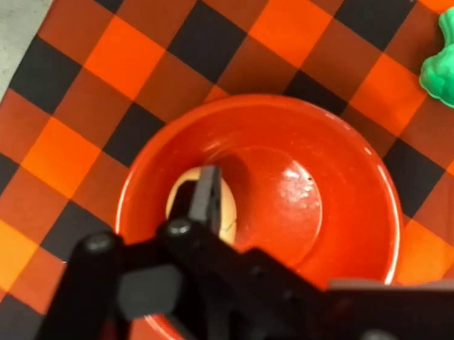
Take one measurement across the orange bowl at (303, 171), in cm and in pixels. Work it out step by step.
Physical size ≈ 14.7 cm
Edge pixels: (139, 154), (400, 214)
Apparent size = √((400 − 139)² + (214 − 154)²) = 268 px
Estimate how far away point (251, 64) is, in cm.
29.4
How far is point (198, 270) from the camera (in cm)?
10.0
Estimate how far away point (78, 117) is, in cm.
29.8
